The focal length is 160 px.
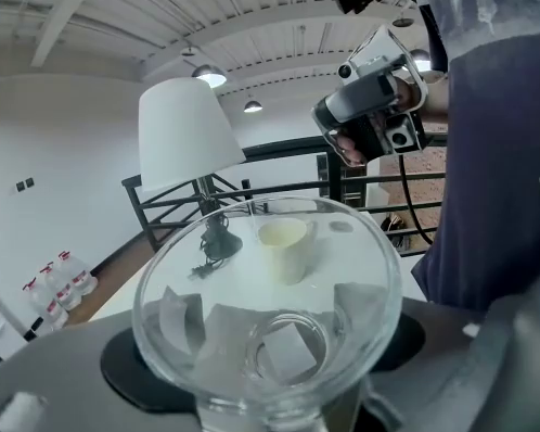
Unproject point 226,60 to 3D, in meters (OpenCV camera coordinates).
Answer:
(-0.907, -3.249, 2.542)

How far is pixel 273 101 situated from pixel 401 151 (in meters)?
5.462

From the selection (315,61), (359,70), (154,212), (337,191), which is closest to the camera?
(359,70)

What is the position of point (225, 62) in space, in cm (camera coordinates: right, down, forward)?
(-95.2, -327.7, 262.1)

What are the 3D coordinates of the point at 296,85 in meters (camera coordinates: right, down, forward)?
(0.828, -3.980, 4.139)

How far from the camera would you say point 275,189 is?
877mm

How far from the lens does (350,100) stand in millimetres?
116

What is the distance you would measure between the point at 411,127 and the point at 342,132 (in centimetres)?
9.2

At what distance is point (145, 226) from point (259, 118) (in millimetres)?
4772

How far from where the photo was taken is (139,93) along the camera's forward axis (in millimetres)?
1880

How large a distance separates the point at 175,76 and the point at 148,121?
13.434 feet

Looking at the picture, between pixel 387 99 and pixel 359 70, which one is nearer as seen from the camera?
pixel 387 99

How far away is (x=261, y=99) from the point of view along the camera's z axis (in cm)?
441.4

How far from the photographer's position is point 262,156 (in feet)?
2.563

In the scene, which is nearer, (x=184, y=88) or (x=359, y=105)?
(x=359, y=105)

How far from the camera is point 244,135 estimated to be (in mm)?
4876

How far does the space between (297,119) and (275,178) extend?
6.446ft

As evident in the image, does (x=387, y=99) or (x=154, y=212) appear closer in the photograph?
(x=387, y=99)

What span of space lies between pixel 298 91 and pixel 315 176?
268.8cm

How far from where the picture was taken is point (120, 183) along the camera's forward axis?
5.984ft

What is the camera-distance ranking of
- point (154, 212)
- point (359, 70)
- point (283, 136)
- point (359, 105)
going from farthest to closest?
point (283, 136) → point (154, 212) → point (359, 70) → point (359, 105)

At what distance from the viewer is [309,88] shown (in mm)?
4132

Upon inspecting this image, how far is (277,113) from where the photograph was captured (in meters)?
4.538
